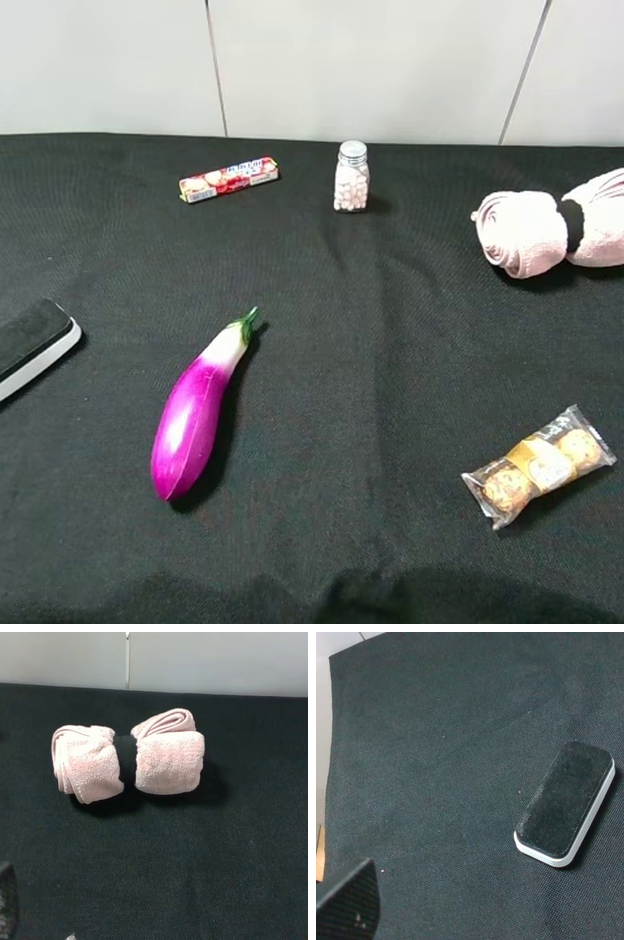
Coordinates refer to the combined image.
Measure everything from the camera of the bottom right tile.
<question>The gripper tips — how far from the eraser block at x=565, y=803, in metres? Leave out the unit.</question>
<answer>0.180</answer>
